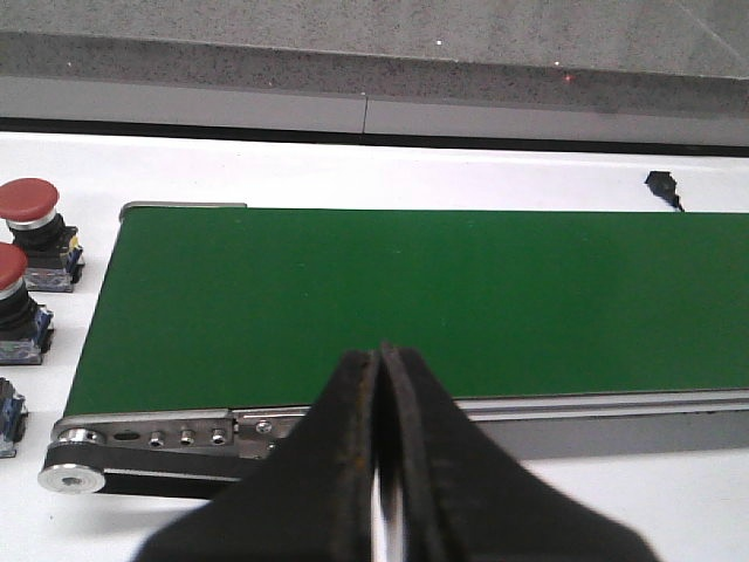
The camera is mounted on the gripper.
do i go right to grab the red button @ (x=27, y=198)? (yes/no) no
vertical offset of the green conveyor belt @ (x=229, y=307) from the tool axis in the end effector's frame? 6.9 centimeters down
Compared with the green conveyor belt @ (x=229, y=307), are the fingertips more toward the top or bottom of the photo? bottom
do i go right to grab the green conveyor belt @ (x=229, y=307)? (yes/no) no
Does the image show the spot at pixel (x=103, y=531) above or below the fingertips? below
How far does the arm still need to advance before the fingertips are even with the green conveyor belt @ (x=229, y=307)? 20.0 centimeters
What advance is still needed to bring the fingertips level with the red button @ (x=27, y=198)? 25.6 centimeters
